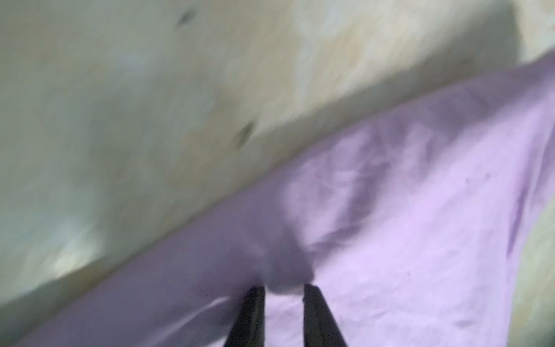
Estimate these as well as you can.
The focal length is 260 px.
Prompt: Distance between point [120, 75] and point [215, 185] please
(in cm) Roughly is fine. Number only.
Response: 4

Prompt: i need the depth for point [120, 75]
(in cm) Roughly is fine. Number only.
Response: 6

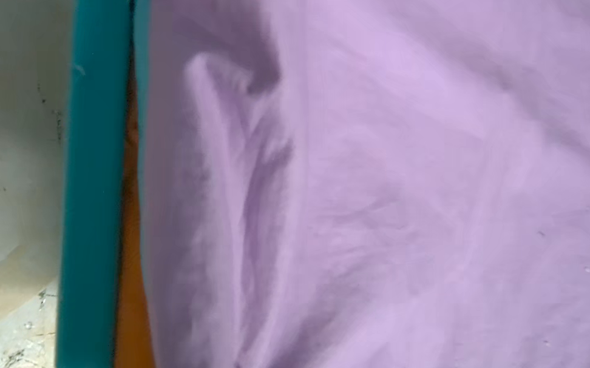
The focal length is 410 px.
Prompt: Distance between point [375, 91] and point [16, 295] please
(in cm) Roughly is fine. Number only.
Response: 19

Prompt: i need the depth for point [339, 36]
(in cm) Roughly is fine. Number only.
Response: 13

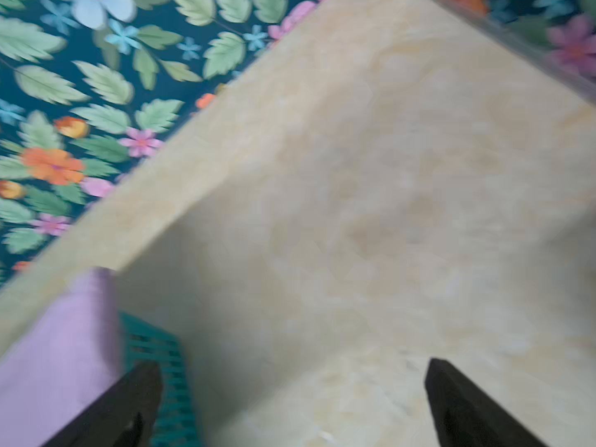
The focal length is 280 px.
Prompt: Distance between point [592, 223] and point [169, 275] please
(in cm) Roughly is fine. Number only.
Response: 40

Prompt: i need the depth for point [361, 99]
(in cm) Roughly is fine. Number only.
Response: 32

